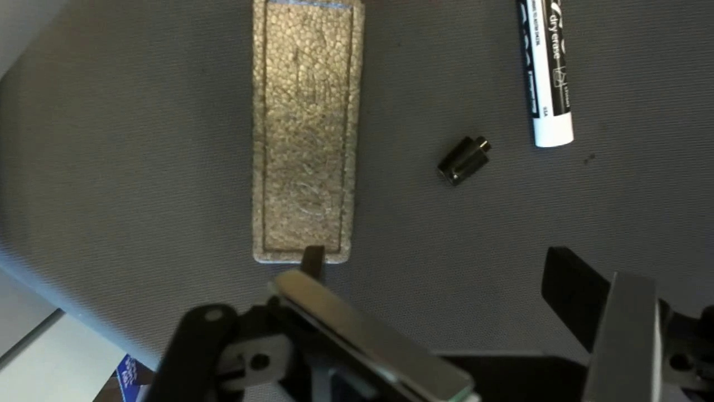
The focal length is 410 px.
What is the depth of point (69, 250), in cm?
23.0
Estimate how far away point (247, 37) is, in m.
0.209
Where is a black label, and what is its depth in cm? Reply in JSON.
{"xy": [559, 62], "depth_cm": 21.2}
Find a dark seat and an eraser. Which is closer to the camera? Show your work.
Dark seat: at (140, 168), depth ~ 22.2 cm
Eraser: at (303, 128), depth ~ 19.8 cm
Compare the depths: 19.8 < 22.2
Closer: eraser
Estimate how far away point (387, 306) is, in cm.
25.7
